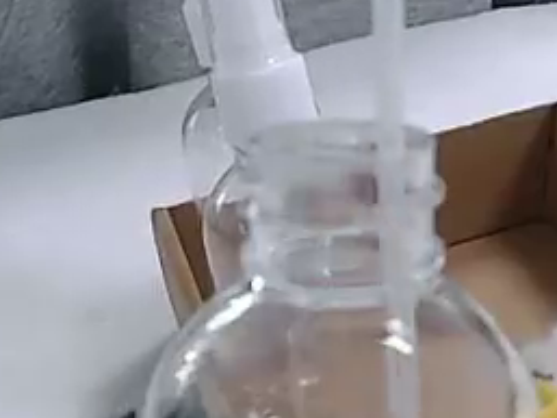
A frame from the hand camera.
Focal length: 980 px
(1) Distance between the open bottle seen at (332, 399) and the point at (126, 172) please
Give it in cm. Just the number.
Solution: 35.1
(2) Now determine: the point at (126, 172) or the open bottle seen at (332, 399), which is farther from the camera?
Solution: point at (126, 172)
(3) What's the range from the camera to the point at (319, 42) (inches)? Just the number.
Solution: 19.9
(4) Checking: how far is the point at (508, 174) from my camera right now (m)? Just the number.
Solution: 0.358
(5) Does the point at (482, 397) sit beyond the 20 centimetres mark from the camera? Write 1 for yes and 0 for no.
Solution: 0
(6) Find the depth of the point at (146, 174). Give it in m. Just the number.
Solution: 0.439
